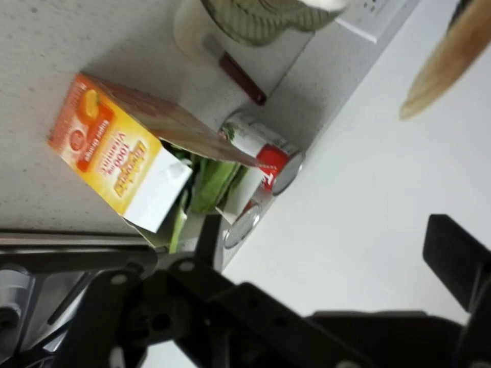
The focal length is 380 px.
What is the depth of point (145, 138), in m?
0.267
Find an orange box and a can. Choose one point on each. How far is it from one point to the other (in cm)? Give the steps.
Orange box: pixel (116, 123), depth ≈ 27.8 cm
Can: pixel (252, 137), depth ≈ 49.8 cm
Offset across the image ≈ 10.3 cm
Depth offset = 49.8 − 27.8 = 22.0 cm
Distance = √(offset across the image² + depth offset²) = √(10.3² + 22.0²) = 24.3 cm
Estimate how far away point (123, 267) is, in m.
0.453
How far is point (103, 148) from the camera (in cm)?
28.4
